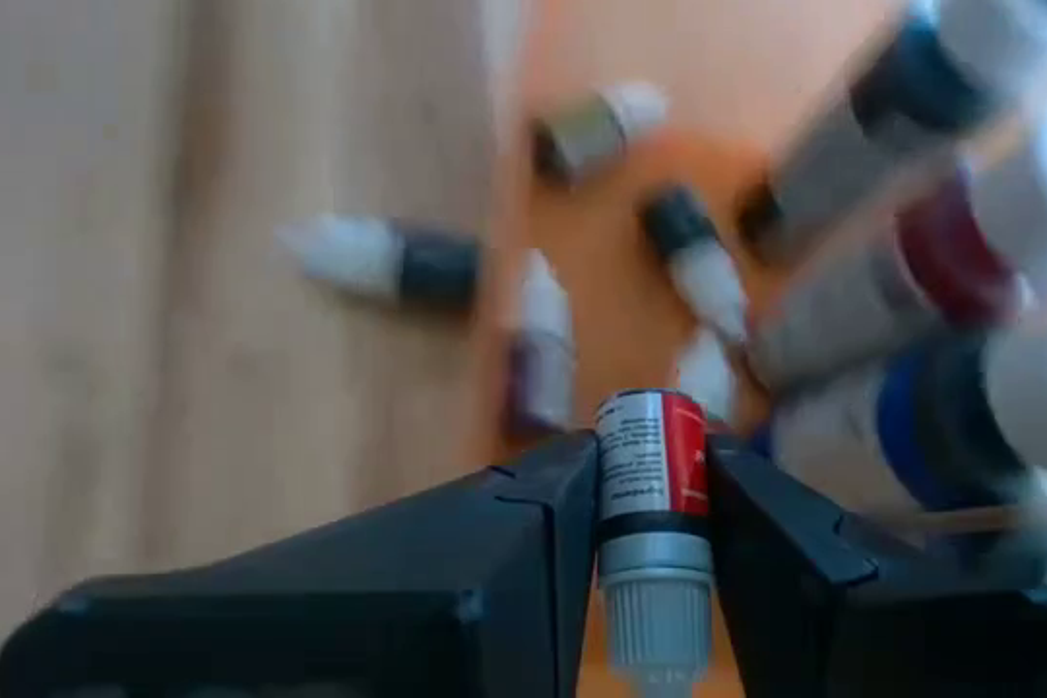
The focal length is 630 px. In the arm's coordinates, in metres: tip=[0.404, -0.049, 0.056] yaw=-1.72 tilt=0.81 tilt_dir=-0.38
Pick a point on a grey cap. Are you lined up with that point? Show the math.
Grey cap: pixel (646, 580)
Going straight down, the gripper lands at: (655, 457)
Gap right in the image ≈ -0.007 m
Gap up in the image ≈ -0.021 m
Image right, in the arm's axes = (cos(yaw), sin(yaw)) = (cos(-1.72), sin(-1.72)) = (-0.149, -0.989)
Image up, in the arm's axes = (-sin(yaw), cos(yaw)) = (0.989, -0.149)
Move = gap right × image right + gap up × image up = -0.007 × (-0.149, -0.989) + (-0.021) × (0.989, -0.149) = (-0.020, 0.010) m
Target = tip + move = (0.404, -0.049) + (-0.020, 0.010) = (0.384, -0.039) m
Distance to move = √((-0.020)² + 0.010²) = 0.022 m
Lined up (within 0.02 m)? 0.022 ≥ 0.02, so no
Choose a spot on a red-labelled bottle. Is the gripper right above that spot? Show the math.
Red-labelled bottle: pixel (646, 456)
Going straight down, the gripper lands at: (655, 457)
Gap right in the image ≈ -0.006 m
Gap up in the image ≈ -0.004 m
Image right, in the arm's axes = (cos(yaw), sin(yaw)) = (cos(-1.72), sin(-1.72)) = (-0.149, -0.989)
Image up, in the arm's axes = (-sin(yaw), cos(yaw)) = (0.989, -0.149)
Move = gap right × image right + gap up × image up = -0.006 × (-0.149, -0.989) + (-0.004) × (0.989, -0.149) = (-0.003, 0.007) m
Target = tip + move = (0.404, -0.049) + (-0.003, 0.007) = (0.401, -0.042) m
Distance to move = √((-0.003)² + 0.007²) = 0.008 m
Lined up (within 0.02 m)? 0.008 < 0.02, so yes
